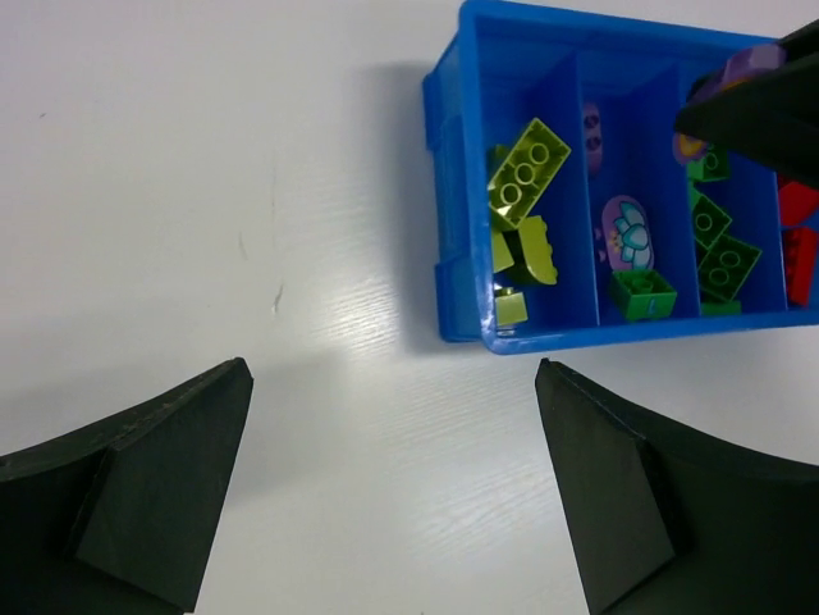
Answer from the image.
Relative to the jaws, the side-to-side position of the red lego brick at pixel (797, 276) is 0.318 metres right.
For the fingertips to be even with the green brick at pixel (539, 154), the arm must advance 0.197 metres.
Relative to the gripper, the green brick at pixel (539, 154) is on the right.
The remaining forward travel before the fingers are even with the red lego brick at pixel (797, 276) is 0.194 metres.
